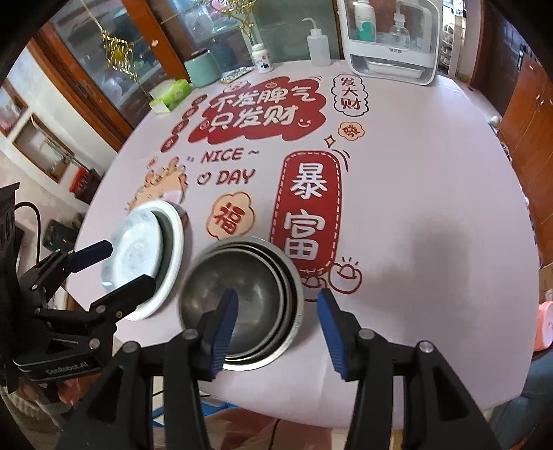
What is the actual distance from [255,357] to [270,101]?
1.665ft

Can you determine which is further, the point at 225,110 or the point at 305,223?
the point at 225,110

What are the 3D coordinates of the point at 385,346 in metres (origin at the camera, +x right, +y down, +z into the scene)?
(0.042, 0.042, 0.067)

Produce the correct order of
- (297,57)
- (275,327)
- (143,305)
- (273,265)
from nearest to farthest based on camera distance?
(275,327), (273,265), (143,305), (297,57)

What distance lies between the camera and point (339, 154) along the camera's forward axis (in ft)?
1.06

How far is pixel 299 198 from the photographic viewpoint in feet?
1.00

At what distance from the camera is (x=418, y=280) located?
0.729ft

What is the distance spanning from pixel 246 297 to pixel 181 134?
0.48m

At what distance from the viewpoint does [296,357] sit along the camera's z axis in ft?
0.74

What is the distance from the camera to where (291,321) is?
7.45 inches

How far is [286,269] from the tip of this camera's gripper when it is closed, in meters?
0.08

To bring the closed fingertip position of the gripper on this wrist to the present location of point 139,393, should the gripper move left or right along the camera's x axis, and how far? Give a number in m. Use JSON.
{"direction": "left", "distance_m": 0.049}

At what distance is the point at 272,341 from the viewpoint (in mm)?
179

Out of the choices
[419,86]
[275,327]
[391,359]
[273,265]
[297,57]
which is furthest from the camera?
[297,57]

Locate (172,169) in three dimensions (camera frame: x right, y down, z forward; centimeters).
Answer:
(-23.3, -15.4, 41.1)

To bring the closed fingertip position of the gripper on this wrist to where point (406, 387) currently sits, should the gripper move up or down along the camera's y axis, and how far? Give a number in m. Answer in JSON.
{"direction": "down", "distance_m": 0.024}

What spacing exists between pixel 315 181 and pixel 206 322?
0.890 ft

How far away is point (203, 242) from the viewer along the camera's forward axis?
316 mm

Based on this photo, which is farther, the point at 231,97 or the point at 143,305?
the point at 231,97

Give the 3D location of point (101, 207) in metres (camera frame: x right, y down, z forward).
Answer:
(-0.520, -0.092, 0.457)

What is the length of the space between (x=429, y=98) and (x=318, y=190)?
0.43m

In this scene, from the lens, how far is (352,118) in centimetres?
35.1

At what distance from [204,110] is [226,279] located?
0.51 meters

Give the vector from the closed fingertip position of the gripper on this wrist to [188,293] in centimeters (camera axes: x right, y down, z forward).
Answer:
(-9.9, 2.4, 8.3)

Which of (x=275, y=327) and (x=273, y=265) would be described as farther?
(x=273, y=265)

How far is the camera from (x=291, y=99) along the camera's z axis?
1.367 feet

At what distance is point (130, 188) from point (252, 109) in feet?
1.19
